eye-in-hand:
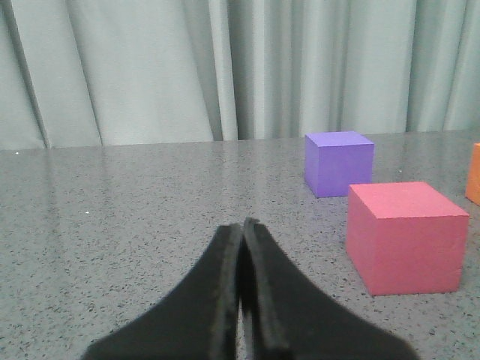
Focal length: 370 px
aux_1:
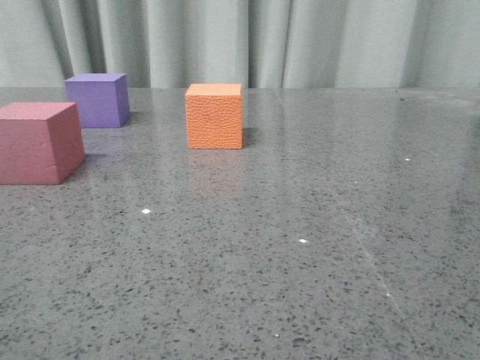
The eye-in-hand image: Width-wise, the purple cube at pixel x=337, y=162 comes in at 3 inches.
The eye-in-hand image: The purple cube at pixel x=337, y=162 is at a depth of 16 inches.
